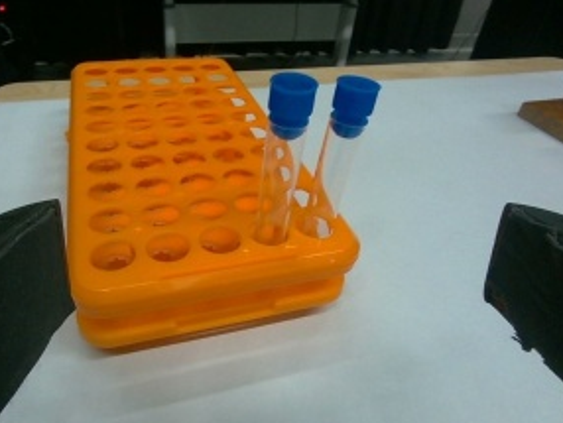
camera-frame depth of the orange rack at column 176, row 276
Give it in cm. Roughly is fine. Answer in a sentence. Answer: Measured from the camera, the orange rack at column 176, row 276 is 17 cm away.
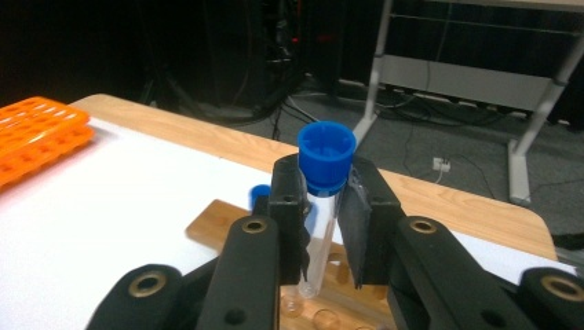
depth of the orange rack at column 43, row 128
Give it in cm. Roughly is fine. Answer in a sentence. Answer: Measured from the camera, the orange rack at column 43, row 128 is 38 cm away.
